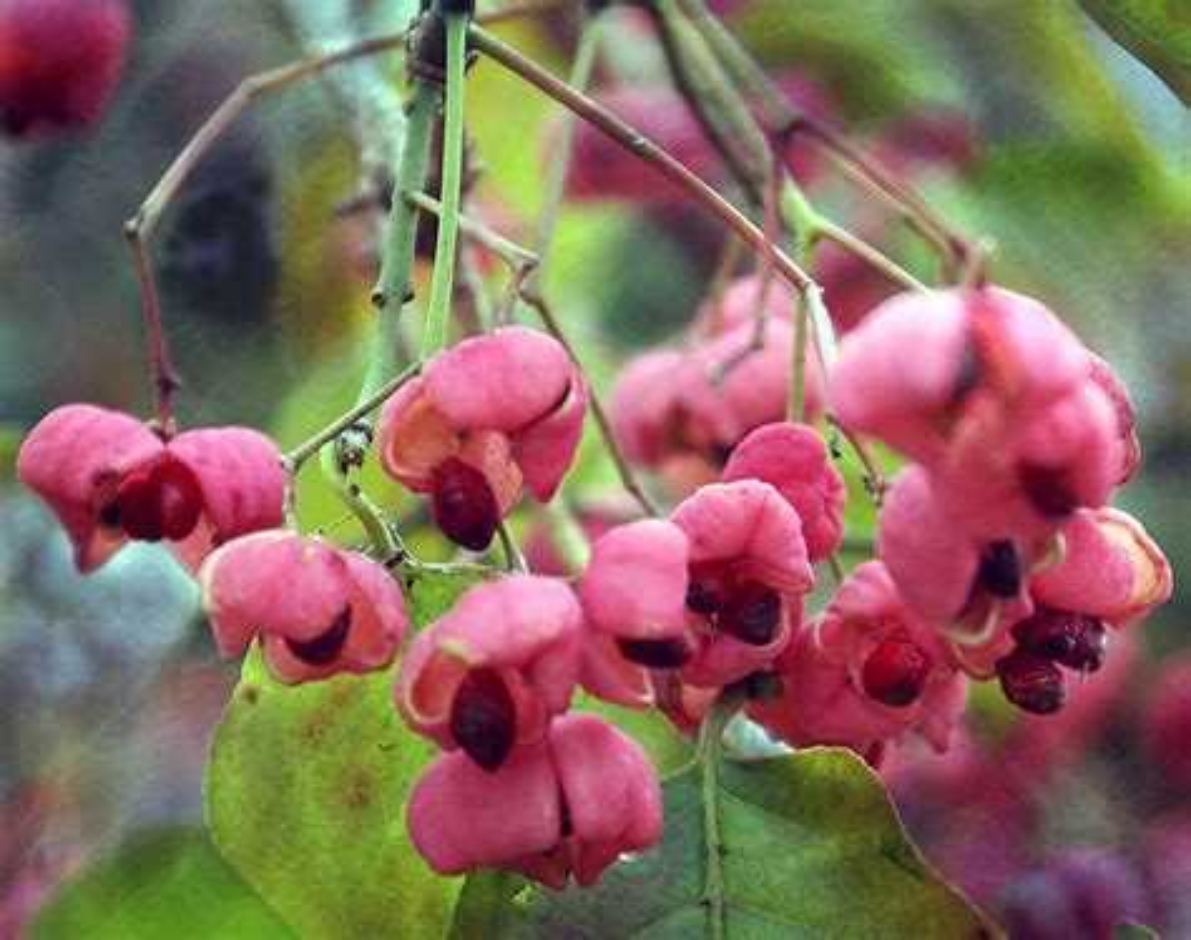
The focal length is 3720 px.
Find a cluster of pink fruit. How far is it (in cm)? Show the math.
Location: (672, 581)
Endpoints: (79, 561), (1134, 521)
Apparent size = sqrt((1134 - 79)**2 + (561 - 521)**2) = 1056 px
True size ~ 5.9 cm
Depth = focal length * true size / apparent size = 3720 * 5.9 / 1056 = 20.8 cm
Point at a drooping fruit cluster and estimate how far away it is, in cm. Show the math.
Location: (1003, 486)
Endpoints: (928, 295), (1059, 707)
Apparent size = sqrt((1059 - 928)**2 + (707 - 295)**2) = 432 px
True size ~ 2.3 cm
Depth = focal length * true size / apparent size = 3720 * 2.3 / 432 = 19.8 cm
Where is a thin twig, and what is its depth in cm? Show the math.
Location: (448, 189)
Endpoints: (433, 355), (461, 13)
Apparent size = sqrt((461 - 433)**2 + (355 - 13)**2) = 343 px
True size ~ 2.0 cm
Depth = focal length * true size / apparent size = 3720 * 2.0 / 343 = 21.7 cm
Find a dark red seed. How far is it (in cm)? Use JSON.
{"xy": [483, 717], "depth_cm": 20.1}
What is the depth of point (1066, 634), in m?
0.21
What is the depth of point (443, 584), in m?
0.22
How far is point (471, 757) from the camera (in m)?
0.20
